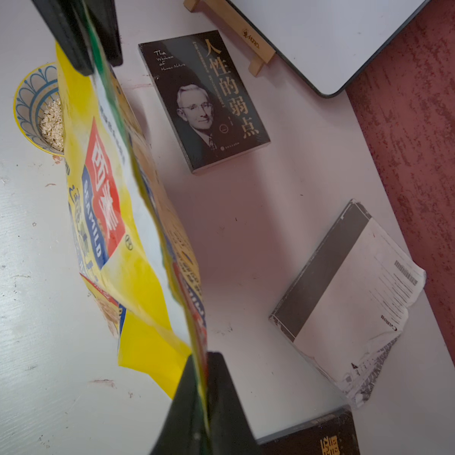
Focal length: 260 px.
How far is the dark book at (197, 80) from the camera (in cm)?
41.5
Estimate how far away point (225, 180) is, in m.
0.40
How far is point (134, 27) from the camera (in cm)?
41.8
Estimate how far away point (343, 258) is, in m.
0.42
